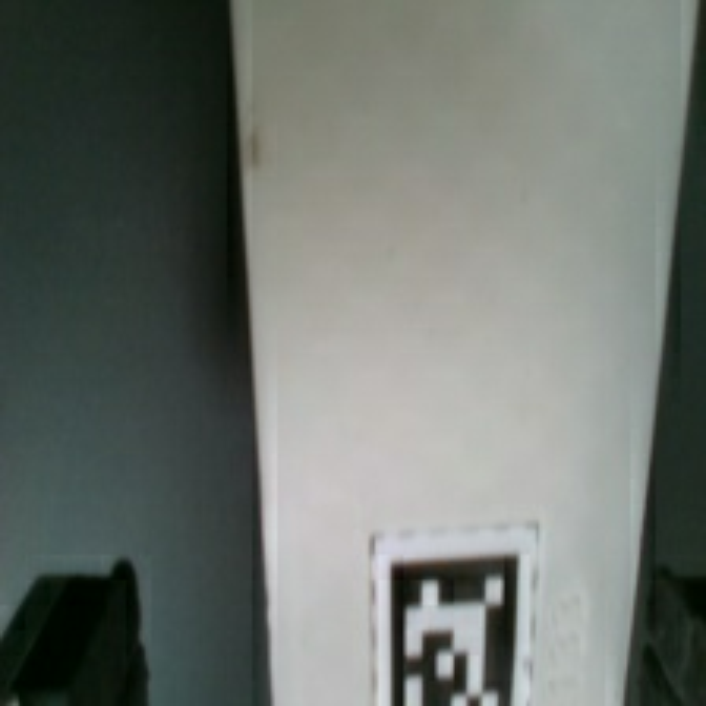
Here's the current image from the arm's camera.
the surface at (64, 401) z-depth (centimetres): 11
the surface at (688, 256) z distance from camera (centimetres): 10
range to the surface at (14, 140) (centimetres): 9
camera depth of the surface at (288, 515) (centimetres): 8
the surface at (468, 395) camera distance (centimetres): 8
the surface at (288, 515) to the surface at (181, 92) straight line (centimetres): 5
the surface at (534, 549) depth (centimetres): 8
